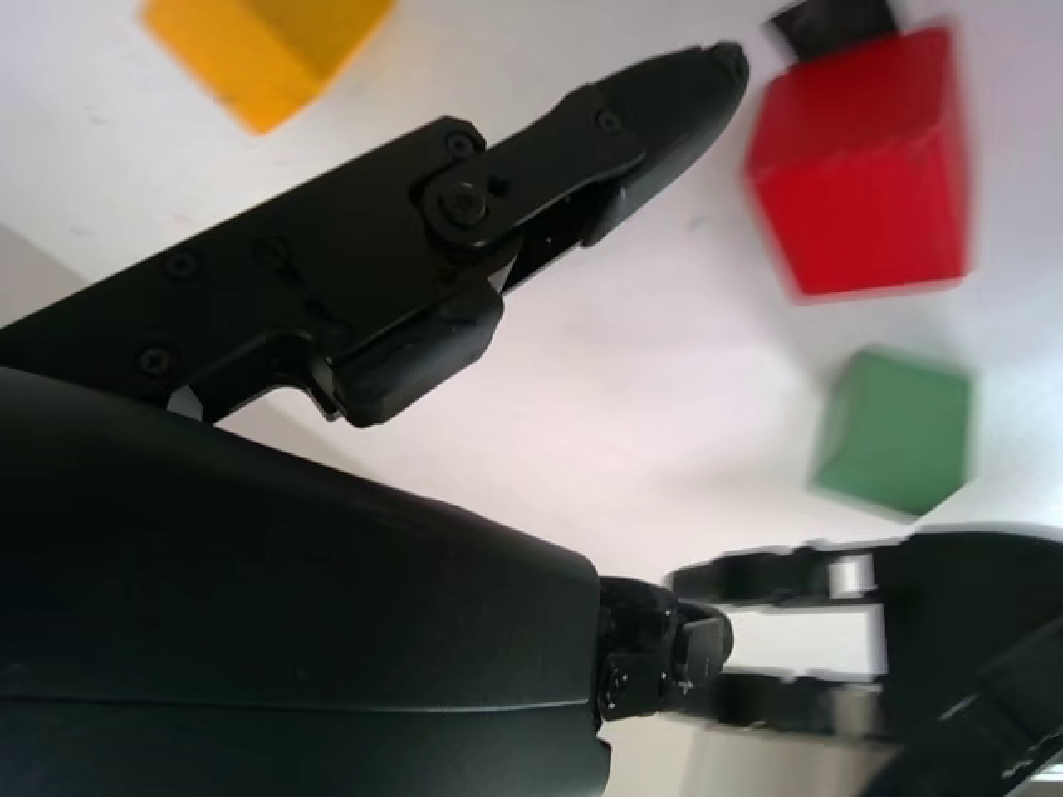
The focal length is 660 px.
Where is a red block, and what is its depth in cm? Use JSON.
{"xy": [857, 166], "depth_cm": 15.0}
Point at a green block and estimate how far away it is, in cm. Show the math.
Pixel: (894, 444)
Opposite edges: (880, 504), (922, 361)
Size in the image = sqrt((922 - 880)**2 + (504 - 361)**2) = 149 px
Real size ~ 6.3 cm
Distance from the camera = focal length * real size / size in the image = 660 * 6.3 / 149 = 27.9 cm
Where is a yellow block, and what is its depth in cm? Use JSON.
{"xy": [268, 57], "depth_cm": 19.2}
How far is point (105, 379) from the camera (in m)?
0.067
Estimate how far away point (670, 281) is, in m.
0.274
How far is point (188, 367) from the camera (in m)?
0.070
